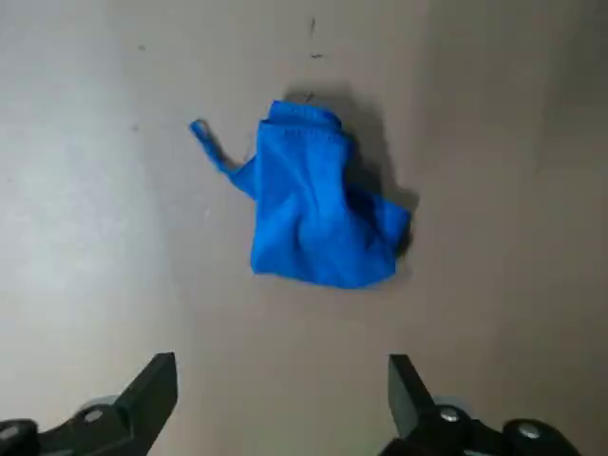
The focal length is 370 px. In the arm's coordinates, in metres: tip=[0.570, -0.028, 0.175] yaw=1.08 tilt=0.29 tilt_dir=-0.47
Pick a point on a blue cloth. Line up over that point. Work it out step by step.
Blue cloth: at (318, 214)
Where the gripper would land: (293, 230)
Offset right in the image ≈ 0.020 m
Offset up in the image ≈ 0.016 m
Image right, in the arm's axes = (cos(yaw), sin(yaw)) = (cos(1.08), sin(1.08)) = (0.471, 0.882)
Image up, in the arm's axes = (-sin(yaw), cos(yaw)) = (-0.882, 0.471)
Move = offset right · image right + offset up · image up = 0.020 · (0.471, 0.882) + 0.016 · (-0.882, 0.471) = (-0.005, 0.025) m
Target = tip + move = (0.570, -0.028) + (-0.005, 0.025) = (0.565, -0.003) m
Length of the move = √((-0.005)² + 0.025²) = 0.025 m
Lined up before moving (within 0.02 m)? 0.025 ≥ 0.02, so no
